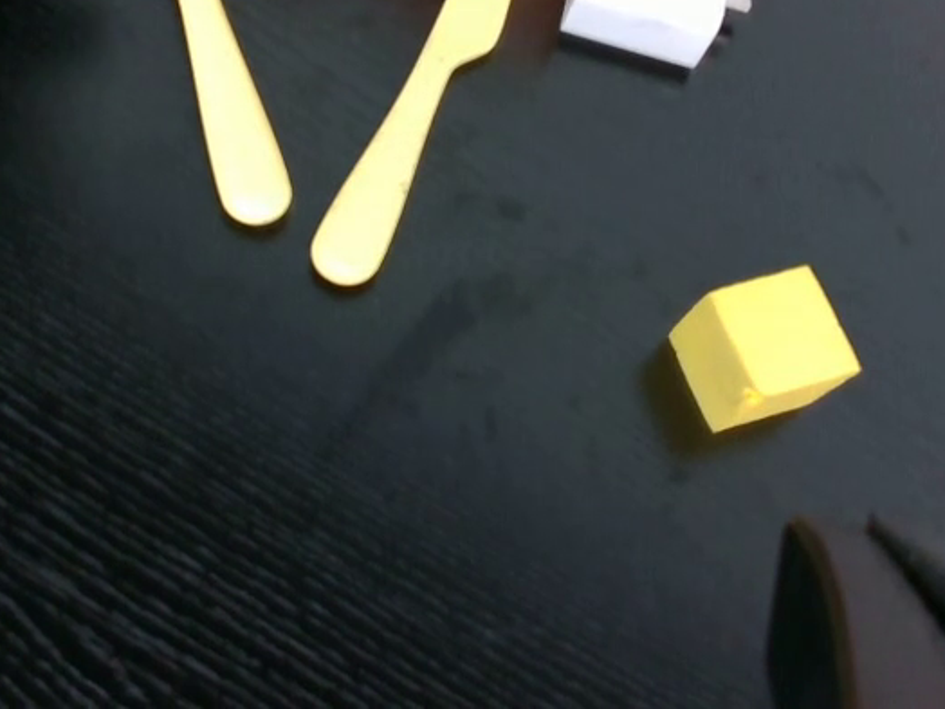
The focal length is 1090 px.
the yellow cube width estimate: 5.0 cm
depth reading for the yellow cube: 32.4 cm
